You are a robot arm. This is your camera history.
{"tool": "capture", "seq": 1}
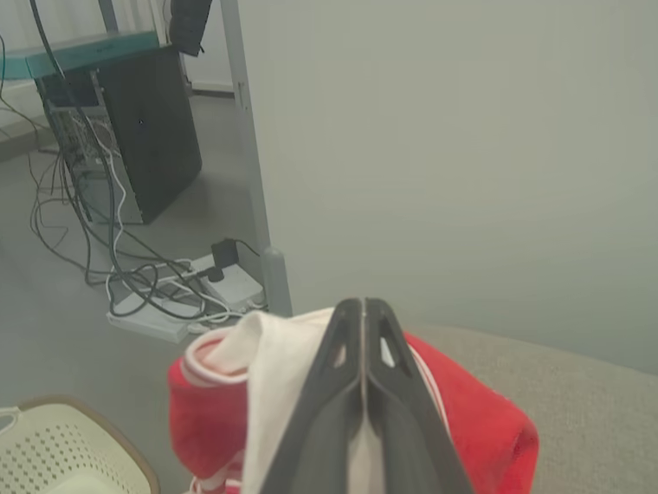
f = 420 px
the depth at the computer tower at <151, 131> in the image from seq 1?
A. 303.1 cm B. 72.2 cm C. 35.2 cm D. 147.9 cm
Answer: D
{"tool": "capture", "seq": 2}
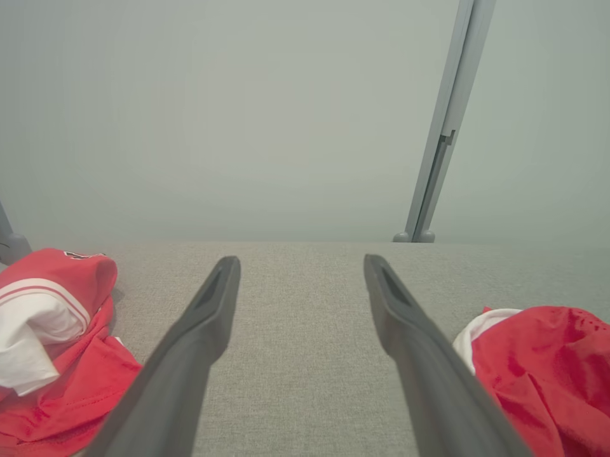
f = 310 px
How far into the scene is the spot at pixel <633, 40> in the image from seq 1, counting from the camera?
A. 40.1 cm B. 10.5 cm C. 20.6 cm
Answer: A
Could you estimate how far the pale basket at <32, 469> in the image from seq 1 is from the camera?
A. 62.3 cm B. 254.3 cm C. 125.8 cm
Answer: A
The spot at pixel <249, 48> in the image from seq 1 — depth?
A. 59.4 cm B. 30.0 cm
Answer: A
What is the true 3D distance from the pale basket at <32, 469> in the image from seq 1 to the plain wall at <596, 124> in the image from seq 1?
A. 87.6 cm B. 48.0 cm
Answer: A
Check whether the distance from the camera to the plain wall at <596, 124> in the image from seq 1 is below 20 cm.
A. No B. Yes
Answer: A
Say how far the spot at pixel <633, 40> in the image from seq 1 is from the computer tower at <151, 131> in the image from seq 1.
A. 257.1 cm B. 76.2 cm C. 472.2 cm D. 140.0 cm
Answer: D
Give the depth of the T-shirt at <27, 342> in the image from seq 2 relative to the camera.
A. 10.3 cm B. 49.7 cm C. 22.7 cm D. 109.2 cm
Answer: C
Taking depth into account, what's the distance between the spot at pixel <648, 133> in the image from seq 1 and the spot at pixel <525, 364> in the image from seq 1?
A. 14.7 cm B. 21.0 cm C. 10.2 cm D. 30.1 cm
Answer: D
